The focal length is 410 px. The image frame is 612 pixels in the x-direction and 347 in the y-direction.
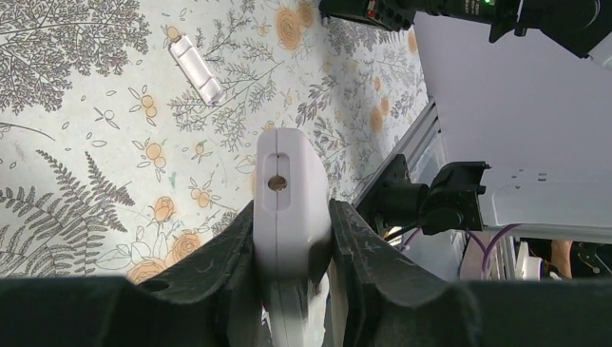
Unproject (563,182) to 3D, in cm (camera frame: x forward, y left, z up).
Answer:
(44.2, -28.1, -0.9)

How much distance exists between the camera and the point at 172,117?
0.315 m

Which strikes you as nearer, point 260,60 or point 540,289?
point 540,289

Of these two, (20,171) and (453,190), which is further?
(453,190)

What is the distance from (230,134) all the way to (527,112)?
605mm

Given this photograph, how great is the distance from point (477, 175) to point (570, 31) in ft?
0.688

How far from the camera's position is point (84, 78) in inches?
10.24

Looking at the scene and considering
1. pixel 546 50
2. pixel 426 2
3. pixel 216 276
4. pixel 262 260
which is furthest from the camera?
pixel 546 50

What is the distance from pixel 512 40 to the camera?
68.4cm

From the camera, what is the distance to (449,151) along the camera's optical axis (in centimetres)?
85.7

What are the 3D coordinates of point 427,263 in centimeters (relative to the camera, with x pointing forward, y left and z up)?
(76.1, -22.5, -16.7)

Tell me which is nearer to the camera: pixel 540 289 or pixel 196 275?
pixel 540 289

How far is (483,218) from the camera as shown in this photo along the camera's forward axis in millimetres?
484

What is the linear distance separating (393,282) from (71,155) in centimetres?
24.4

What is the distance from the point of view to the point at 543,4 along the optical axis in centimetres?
32.5

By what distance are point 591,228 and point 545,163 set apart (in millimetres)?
374

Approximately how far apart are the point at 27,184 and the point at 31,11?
0.102 metres

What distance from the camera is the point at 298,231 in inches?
4.03

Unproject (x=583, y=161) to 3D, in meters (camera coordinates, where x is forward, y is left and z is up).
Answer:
(0.732, -0.505, 0.023)

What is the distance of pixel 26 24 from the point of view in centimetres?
23.4

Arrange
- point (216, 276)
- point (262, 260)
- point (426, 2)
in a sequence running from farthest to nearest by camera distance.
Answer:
point (426, 2), point (262, 260), point (216, 276)

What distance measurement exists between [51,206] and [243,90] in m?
0.190

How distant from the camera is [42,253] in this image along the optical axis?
242 millimetres
